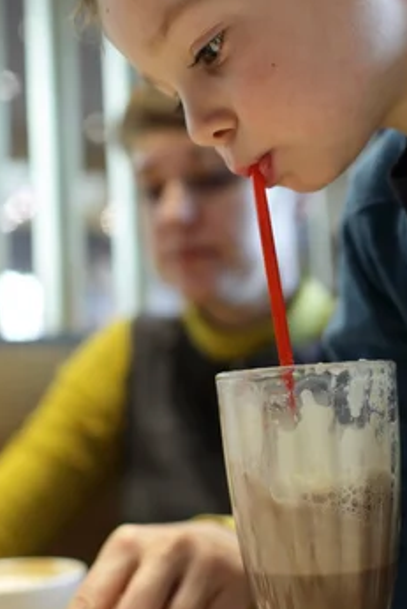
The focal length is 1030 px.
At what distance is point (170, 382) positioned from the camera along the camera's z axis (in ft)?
5.65

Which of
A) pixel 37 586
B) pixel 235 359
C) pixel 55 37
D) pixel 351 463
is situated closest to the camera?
pixel 351 463

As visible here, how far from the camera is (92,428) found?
68.0 inches

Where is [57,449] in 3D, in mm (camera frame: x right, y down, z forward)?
(-235, 234, 1670)

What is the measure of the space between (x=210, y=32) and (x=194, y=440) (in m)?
1.11

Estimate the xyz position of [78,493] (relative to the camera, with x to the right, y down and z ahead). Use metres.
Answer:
(-0.21, 0.31, 1.71)

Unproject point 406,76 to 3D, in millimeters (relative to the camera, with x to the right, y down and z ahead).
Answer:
(135, -152, 677)

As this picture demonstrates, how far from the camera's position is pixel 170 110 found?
5.24 feet

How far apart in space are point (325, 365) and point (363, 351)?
340 millimetres

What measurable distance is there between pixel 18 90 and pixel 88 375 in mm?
1166

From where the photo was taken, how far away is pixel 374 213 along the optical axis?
0.83 meters

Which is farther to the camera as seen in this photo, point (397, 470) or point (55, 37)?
point (55, 37)

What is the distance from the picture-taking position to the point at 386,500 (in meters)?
0.58

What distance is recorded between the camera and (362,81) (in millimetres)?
650

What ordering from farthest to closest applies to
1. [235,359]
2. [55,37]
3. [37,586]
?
[55,37] > [235,359] > [37,586]

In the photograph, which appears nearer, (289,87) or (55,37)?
(289,87)

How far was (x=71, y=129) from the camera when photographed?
2.67 meters

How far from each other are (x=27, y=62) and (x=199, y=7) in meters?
2.15

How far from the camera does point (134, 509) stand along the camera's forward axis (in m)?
1.72

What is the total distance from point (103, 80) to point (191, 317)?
1170mm

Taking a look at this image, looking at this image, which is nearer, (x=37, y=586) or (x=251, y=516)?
(x=251, y=516)

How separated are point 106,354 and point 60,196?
977 mm

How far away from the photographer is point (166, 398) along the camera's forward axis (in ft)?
5.61
